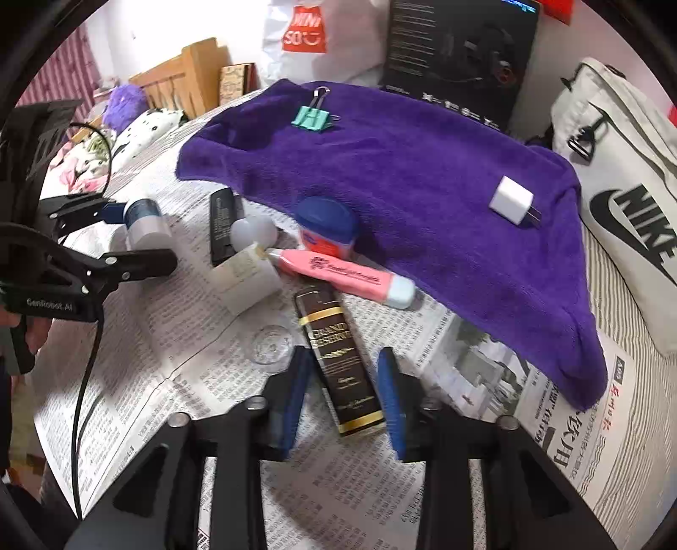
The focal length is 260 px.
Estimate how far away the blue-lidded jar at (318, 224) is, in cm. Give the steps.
Physical size: about 3.5 cm
Edges: (294, 218), (356, 234)
Apparent size = sqrt((356 - 294)^2 + (234 - 218)^2) = 64 px
Distance = focal length * physical size / apparent size = 260 * 3.5 / 64 = 14.2 cm
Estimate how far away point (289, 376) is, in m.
0.090
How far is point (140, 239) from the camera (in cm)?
12.4
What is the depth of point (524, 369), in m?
0.120
